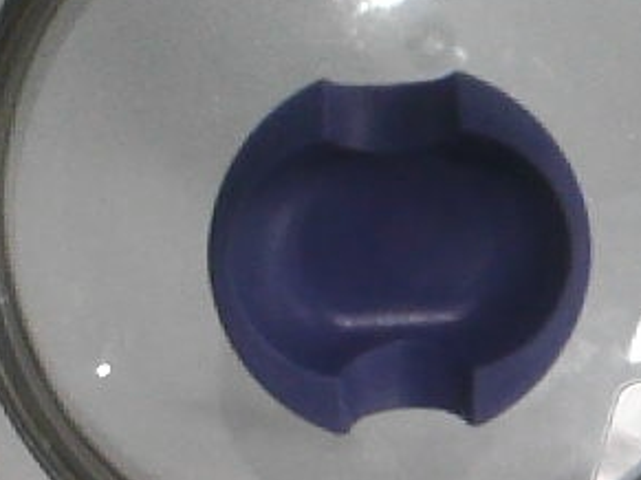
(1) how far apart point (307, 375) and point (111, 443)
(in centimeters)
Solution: 7.8 cm
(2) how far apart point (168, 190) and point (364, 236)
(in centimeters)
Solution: 6.3 cm
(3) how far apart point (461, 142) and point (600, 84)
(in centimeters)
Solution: 6.5 cm
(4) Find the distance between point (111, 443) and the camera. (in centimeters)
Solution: 23.6 cm
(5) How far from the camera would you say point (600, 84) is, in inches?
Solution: 8.9 in
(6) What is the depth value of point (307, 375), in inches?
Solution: 6.9 in
